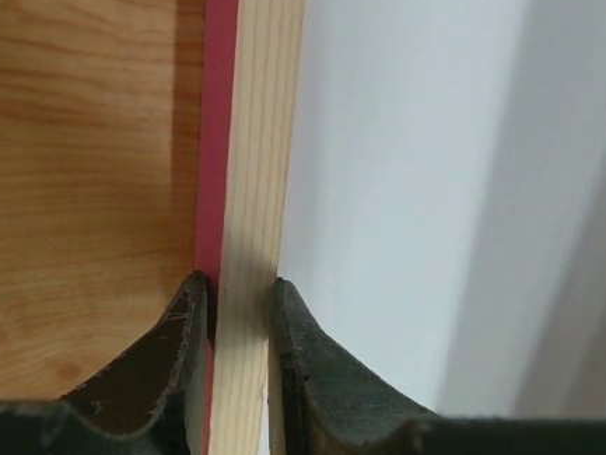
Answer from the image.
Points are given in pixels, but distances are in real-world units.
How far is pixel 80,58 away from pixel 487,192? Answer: Around 4.6 inches.
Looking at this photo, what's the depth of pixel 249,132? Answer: Around 5.1 inches.
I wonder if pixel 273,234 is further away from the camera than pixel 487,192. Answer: Nope.
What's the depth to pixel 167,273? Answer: Around 5.9 inches.
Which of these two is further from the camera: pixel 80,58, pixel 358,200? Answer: Pixel 358,200.
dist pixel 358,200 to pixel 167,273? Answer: Around 2.1 inches.
